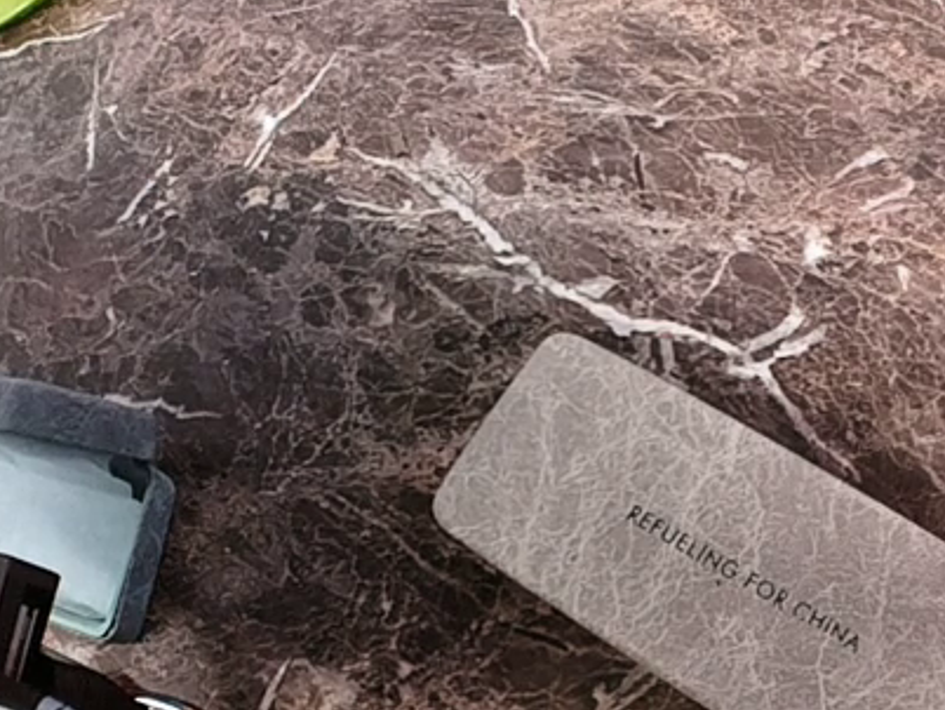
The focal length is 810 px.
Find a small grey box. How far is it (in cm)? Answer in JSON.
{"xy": [791, 603], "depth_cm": 18.4}
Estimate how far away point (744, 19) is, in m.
0.29
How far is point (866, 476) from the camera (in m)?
0.22
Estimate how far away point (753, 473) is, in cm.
19.6
